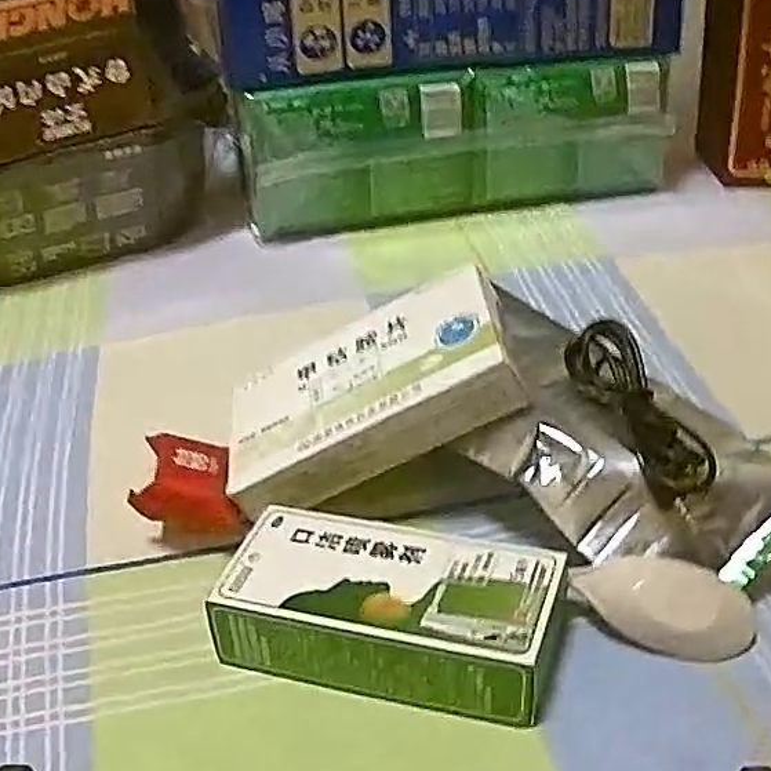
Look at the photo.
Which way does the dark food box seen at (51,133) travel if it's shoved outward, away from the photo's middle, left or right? Left.
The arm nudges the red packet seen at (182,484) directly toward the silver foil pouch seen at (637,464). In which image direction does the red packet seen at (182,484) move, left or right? Right.
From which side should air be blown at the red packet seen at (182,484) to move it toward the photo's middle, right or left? Left.
